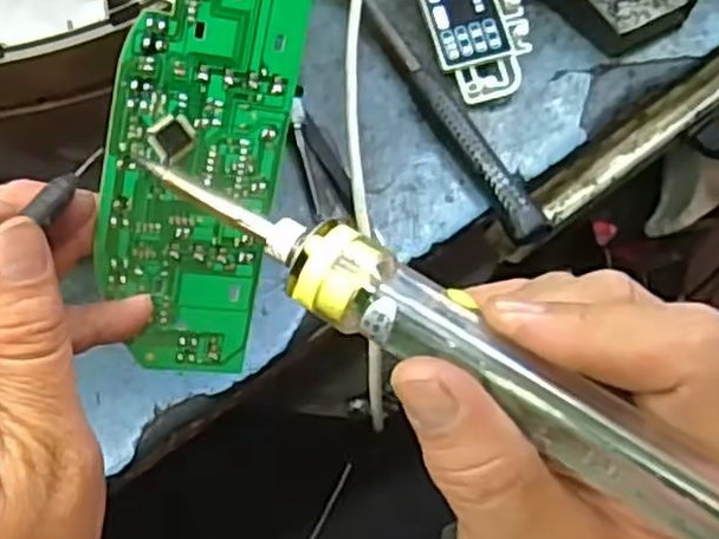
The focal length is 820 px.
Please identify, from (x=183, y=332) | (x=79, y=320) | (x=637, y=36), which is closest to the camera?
(x=79, y=320)

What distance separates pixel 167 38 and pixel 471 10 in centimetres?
32.0

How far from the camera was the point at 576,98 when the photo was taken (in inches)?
21.46

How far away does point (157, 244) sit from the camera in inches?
11.22

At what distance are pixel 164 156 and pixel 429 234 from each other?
0.242 metres

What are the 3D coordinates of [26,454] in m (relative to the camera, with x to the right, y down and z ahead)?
(-0.084, 0.047, 0.203)

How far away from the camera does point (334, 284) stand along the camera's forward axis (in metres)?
0.227

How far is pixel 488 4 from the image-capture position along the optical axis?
1.767 ft

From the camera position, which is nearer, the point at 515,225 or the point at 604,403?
the point at 604,403

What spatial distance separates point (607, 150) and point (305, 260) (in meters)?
0.385

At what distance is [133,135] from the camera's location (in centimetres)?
26.8

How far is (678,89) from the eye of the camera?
595 mm

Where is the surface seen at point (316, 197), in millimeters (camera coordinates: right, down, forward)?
(-26, -43, 487)

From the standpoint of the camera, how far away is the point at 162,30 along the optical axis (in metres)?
0.260

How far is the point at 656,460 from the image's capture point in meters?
0.215

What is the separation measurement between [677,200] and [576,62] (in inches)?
34.25

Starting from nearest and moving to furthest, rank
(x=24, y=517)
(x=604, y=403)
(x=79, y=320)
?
(x=24, y=517) < (x=604, y=403) < (x=79, y=320)

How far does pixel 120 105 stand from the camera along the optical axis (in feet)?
0.864

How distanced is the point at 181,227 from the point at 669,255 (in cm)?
127.2

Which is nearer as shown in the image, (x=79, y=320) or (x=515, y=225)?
(x=79, y=320)

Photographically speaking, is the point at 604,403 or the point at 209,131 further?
the point at 209,131

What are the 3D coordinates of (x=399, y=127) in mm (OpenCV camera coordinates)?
(23, -90, 523)

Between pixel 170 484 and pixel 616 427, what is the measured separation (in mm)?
362
